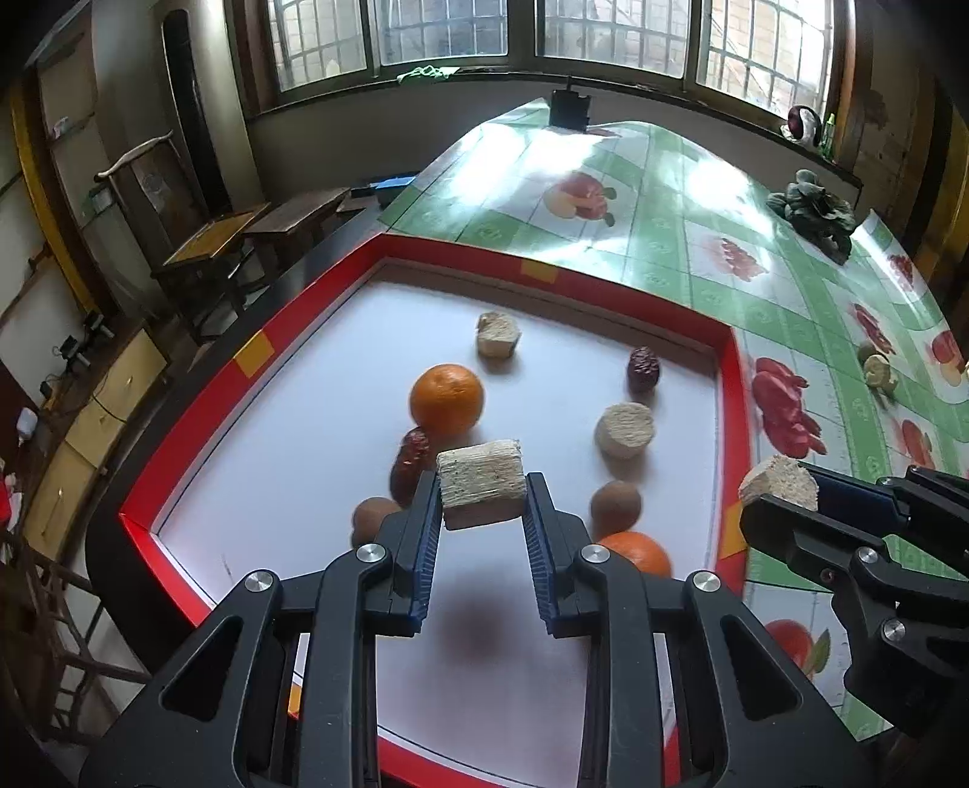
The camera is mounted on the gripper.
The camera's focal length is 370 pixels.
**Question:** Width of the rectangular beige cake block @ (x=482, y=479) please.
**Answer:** 1.0 inches

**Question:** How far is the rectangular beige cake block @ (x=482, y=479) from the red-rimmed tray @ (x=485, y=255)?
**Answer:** 7.1 inches

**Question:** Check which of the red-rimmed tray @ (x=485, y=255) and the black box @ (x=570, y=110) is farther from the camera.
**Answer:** the black box

